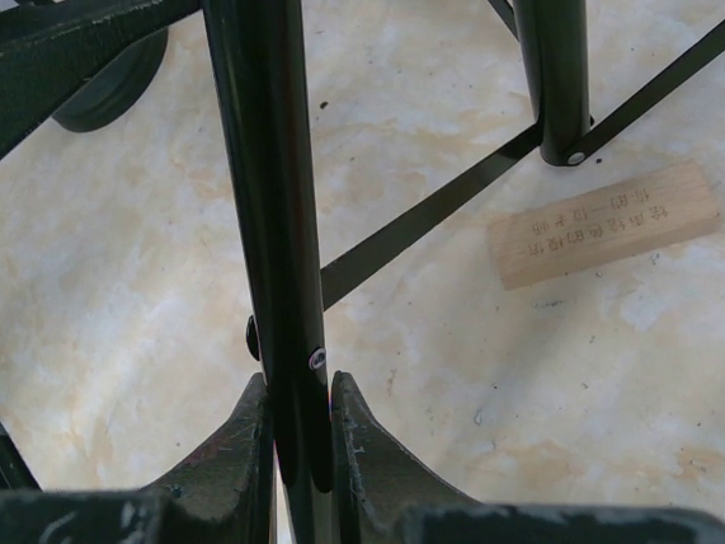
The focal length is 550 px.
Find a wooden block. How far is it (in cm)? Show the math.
Pixel: (648, 212)
Endpoints: (593, 191), (613, 259)
Size in the image = √((613 - 593)² + (259 - 191)²) = 71 px
True size ≈ 2.7 cm
Distance = focal length · true size / size in the image = 550 · 2.7 / 71 = 20.9 cm
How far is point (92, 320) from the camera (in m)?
0.325
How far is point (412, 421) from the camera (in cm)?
22.4
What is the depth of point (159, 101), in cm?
35.8
